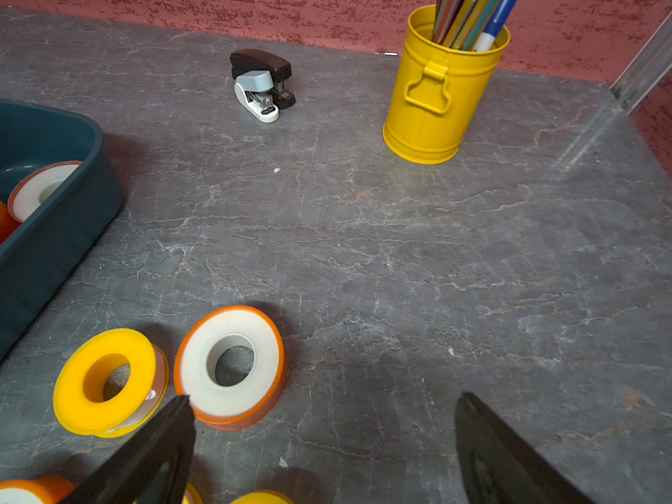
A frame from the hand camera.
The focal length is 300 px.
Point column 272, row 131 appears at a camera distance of three hundred fifty-four millimetres.
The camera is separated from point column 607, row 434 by two hundred fourteen millimetres.
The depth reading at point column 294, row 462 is one hundred eighty-eight millimetres.
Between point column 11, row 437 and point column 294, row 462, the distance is one hundred seventy-nine millimetres.
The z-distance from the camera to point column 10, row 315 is one hundred ninety-two millimetres.
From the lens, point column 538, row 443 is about two hundred eight millimetres away.
